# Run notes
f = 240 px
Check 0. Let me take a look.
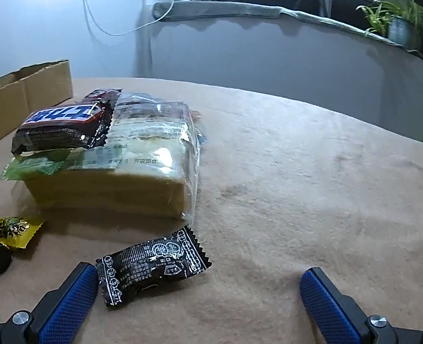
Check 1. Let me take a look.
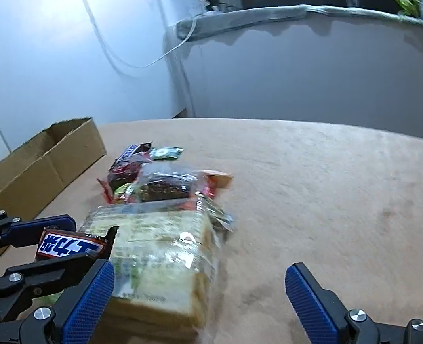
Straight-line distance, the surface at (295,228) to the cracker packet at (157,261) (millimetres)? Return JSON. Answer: {"answer_mm": 110}
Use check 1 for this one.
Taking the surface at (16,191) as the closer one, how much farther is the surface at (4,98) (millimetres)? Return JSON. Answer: {"answer_mm": 92}
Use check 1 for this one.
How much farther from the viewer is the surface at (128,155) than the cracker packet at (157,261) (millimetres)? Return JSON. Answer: {"answer_mm": 178}
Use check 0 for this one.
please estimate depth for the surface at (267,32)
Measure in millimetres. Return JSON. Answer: {"answer_mm": 659}
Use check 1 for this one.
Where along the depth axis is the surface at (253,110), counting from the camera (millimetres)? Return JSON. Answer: {"answer_mm": 785}
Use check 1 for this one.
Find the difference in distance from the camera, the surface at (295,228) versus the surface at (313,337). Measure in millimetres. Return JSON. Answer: {"answer_mm": 108}
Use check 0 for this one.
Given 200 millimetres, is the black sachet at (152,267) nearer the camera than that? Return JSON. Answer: {"answer": true}
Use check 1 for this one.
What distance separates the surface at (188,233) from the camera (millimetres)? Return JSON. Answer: {"answer_mm": 138}
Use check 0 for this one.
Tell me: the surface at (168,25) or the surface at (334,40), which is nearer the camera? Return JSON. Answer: {"answer": "surface at (334,40)"}
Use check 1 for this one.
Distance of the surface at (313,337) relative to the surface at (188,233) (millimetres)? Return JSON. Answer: {"answer_mm": 89}
